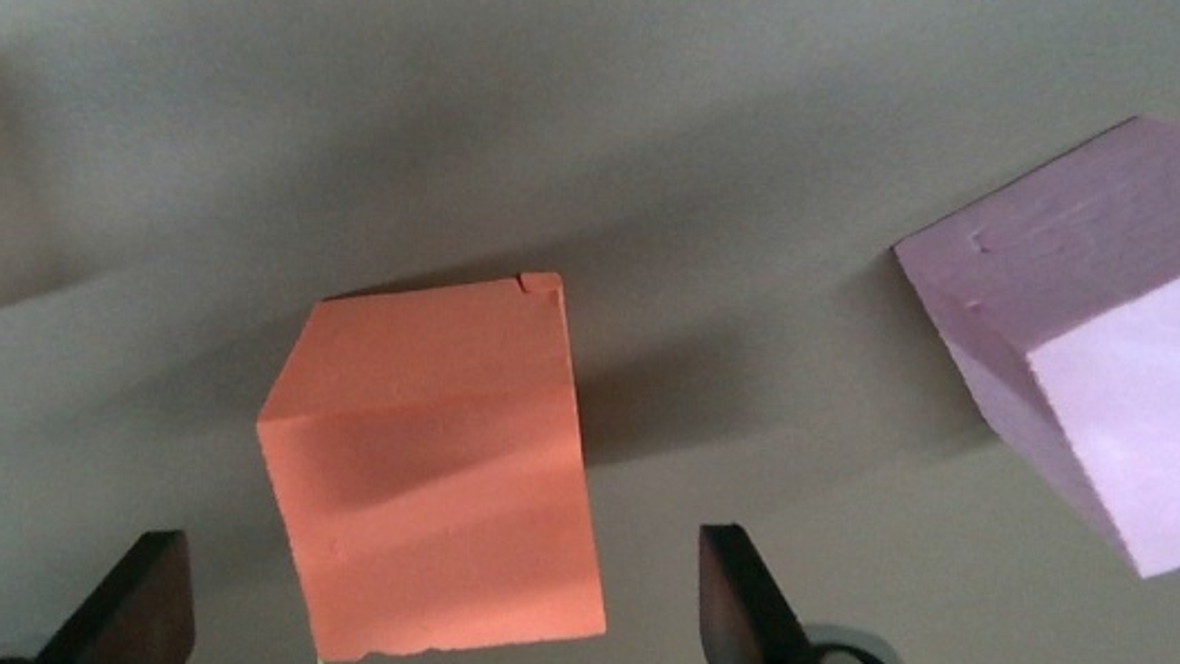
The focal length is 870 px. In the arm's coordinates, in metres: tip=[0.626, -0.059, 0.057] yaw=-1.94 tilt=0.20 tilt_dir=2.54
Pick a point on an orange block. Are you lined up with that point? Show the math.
Orange block: pixel (421, 443)
Where the gripper would land: (449, 514)
Gap right in the picture ≈ -0.005 m
Gap up in the picture ≈ 0.015 m
Picture right, in the arm's axes = (cos(yaw), sin(yaw)) = (cos(-1.94), sin(-1.94)) = (-0.361, -0.933)
Picture up, in the arm's axes = (-sin(yaw), cos(yaw)) = (0.933, -0.361)
Move = gap right × picture right + gap up × picture up = -0.005 × (-0.361, -0.933) + 0.015 × (0.933, -0.361) = (0.016, -0.001) m
New position = tip + move = (0.626, -0.059) + (0.016, -0.001) = (0.642, -0.060) m
Length of the move = √(0.016² + (-0.001)²) = 0.016 m
Lined up (within 0.02 m)? 0.016 < 0.02, so yes
